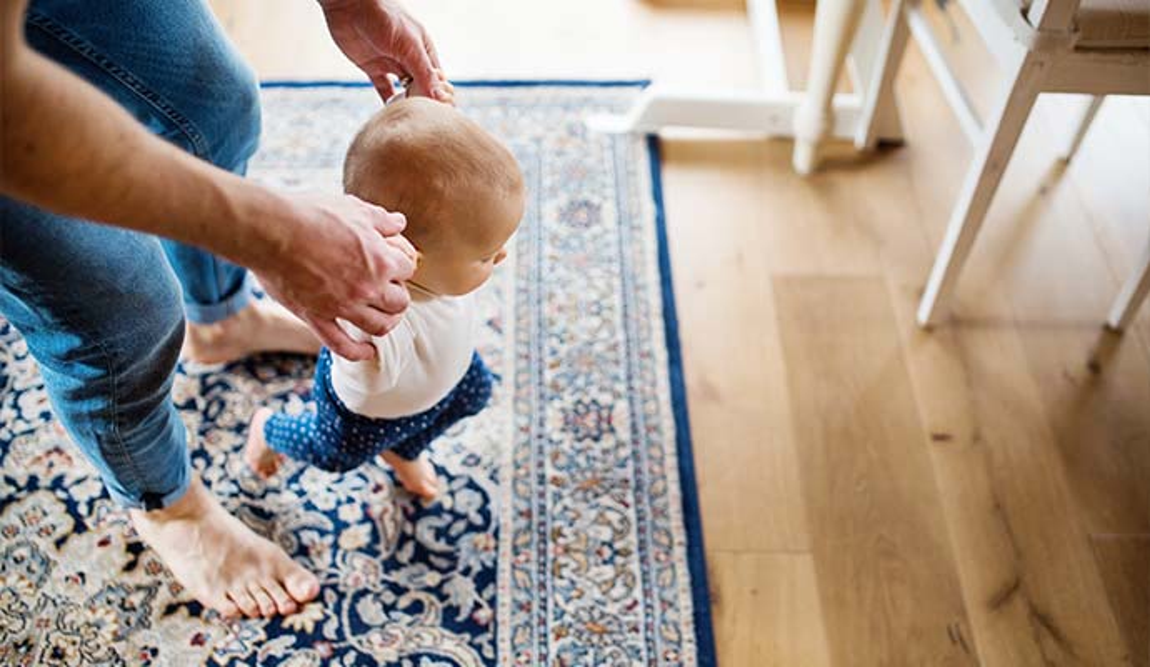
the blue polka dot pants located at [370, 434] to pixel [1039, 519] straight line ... 3 feet
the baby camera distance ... 5 feet
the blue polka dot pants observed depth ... 6 feet
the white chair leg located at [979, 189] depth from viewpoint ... 6 feet
